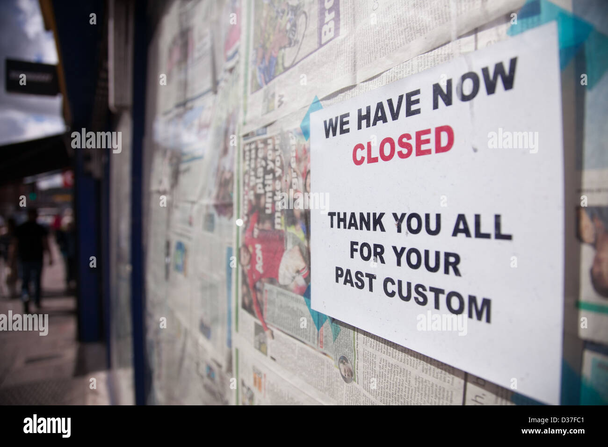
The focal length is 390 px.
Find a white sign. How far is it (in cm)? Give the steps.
Location: (450, 214)
Edge pixels: (444, 65), (456, 366)
Size in pixels = √((456 - 444)² + (366 - 65)²) = 301 px
Physical size ≈ 21.0 cm
Depth = focal length · physical size / size in pixels = 390 · 21.0 / 301 = 27.2 cm
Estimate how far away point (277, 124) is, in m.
0.37
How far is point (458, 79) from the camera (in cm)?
26.8
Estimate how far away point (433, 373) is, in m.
0.28
